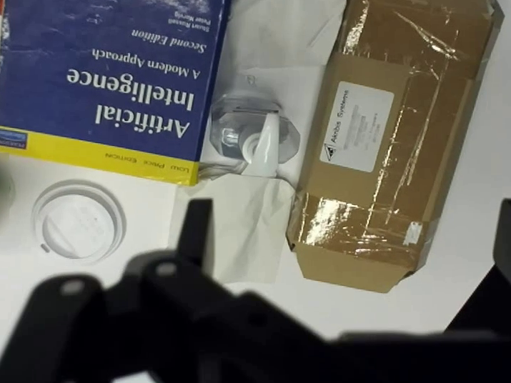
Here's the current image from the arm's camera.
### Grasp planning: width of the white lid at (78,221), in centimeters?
Somewhere near 9.2 cm.

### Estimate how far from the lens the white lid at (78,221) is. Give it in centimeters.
About 51.8 cm from the camera.

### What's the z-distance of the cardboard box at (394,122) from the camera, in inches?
Roughly 19.0 in.

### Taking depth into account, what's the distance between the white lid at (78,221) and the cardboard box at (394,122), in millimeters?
Estimated: 320 mm.

